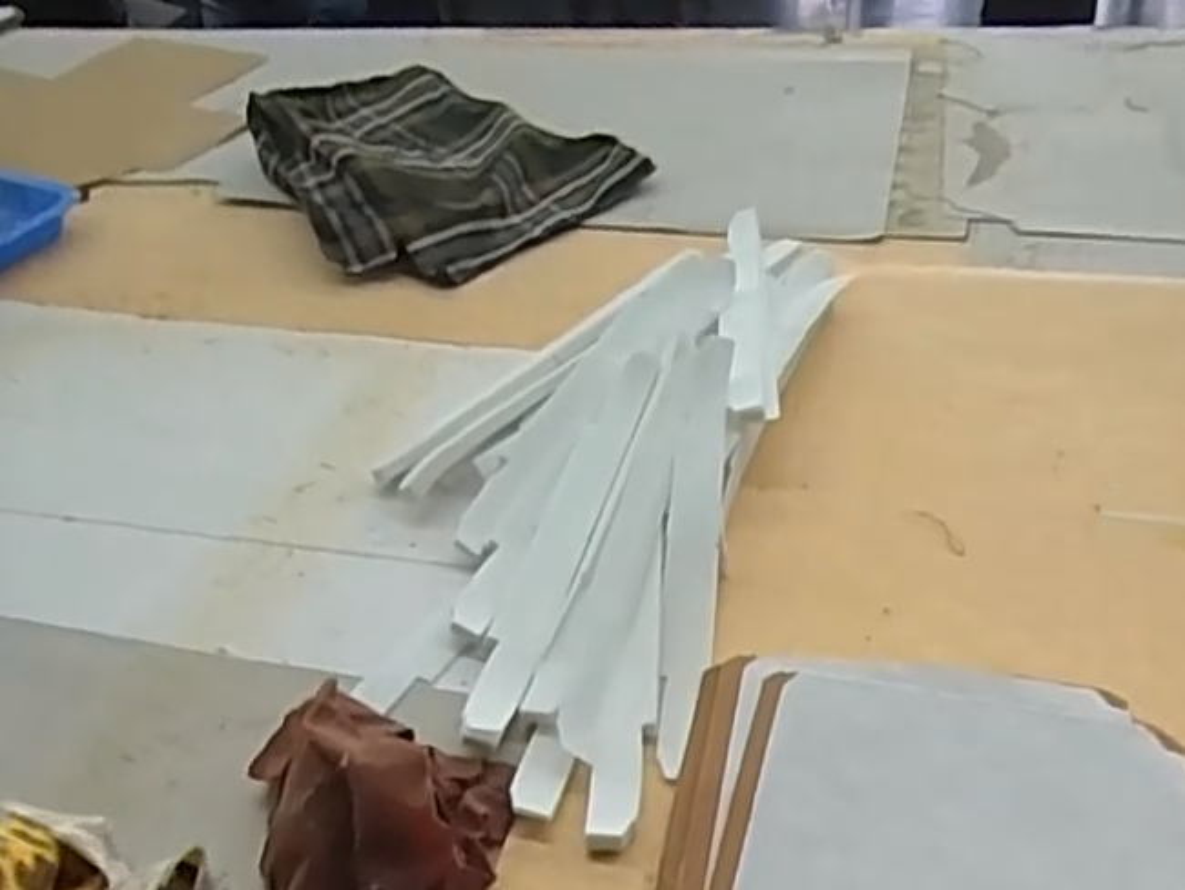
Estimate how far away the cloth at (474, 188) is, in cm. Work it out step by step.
Edge pixels: (298, 209), (642, 152)
Actual size ≈ 28.7 cm
Size in the image = √((642 - 298)² + (209 - 152)²) = 349 px
Focal length ≈ 1150 px
Distance = focal length × actual size / size in the image = 1150 × 28.7 / 349 = 94.6 cm
